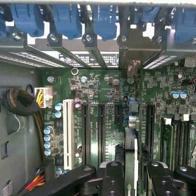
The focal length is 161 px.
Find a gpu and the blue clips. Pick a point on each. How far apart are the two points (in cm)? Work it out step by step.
Gpu: pixel (131, 149), depth: about 13.5 cm
Blue clips: pixel (105, 21), depth: about 7.8 cm
Difference across the image: about 8.2 cm
Depth difference = 13.5 - 7.8 = 5.7 cm
Straight-line distance = sqrt(difference across the image^2 + depth difference^2) = sqrt(8.2^2 + 5.7^2) = 10.0 cm
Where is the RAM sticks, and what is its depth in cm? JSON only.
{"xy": [167, 143], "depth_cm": 18.9}
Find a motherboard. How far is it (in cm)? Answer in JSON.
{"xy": [105, 85], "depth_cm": 20.3}
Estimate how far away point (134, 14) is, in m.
0.085
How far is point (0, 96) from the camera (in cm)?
13.9
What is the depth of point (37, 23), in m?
0.081
